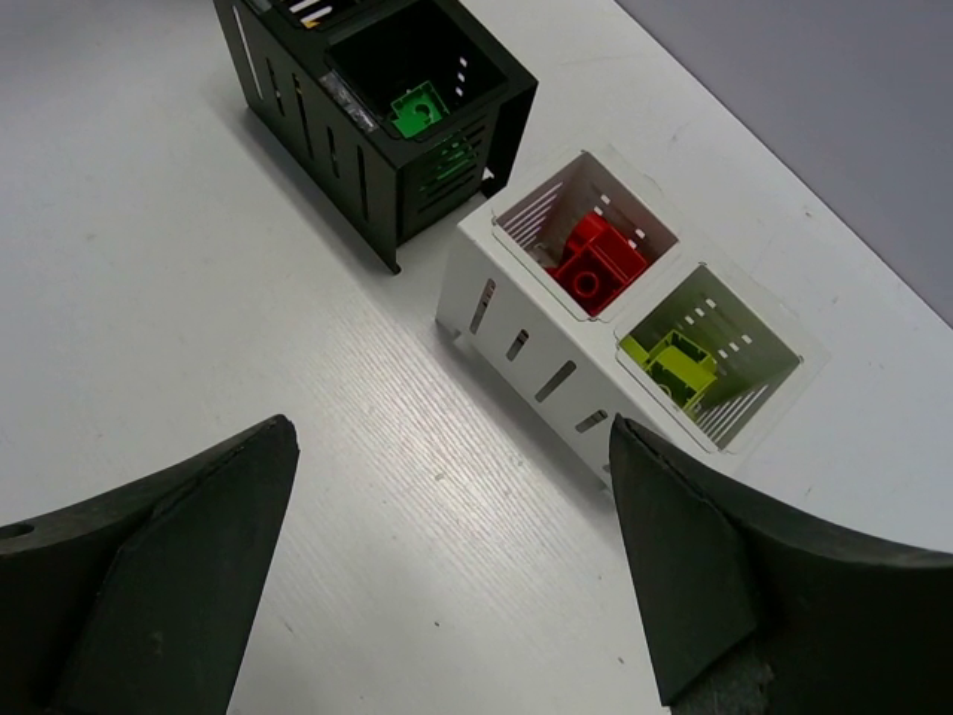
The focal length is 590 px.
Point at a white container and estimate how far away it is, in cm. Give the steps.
Position in the image: (560, 356)
Endpoints: (490, 201), (752, 448)
Size in pixels = √((752 - 490)² + (448 - 201)²) = 360 px
Physical size ≈ 18.5 cm
Distance = focal length × physical size / size in pixels = 590 × 18.5 / 360 = 30.3 cm
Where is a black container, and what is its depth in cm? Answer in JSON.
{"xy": [392, 97], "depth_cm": 40.8}
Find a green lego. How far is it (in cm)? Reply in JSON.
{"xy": [422, 107], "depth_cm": 40.5}
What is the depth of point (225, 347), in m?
0.400
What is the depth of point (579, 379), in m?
0.316
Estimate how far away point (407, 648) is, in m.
0.359
